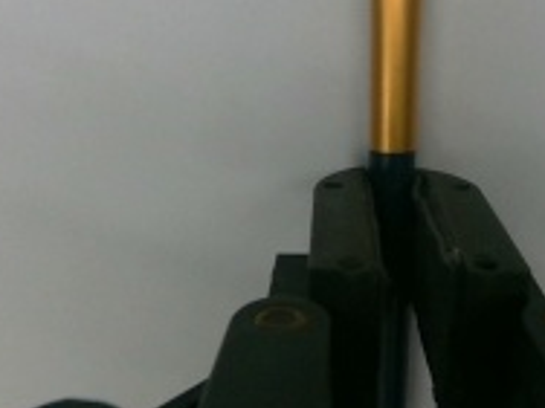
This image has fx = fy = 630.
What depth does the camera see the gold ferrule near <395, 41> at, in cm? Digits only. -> 9.0
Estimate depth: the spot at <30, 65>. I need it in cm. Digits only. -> 10.6
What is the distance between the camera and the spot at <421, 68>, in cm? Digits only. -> 9.4
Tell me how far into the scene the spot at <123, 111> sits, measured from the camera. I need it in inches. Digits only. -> 4.1
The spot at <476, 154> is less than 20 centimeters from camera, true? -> Yes
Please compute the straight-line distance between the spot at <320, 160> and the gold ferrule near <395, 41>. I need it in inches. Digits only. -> 0.9
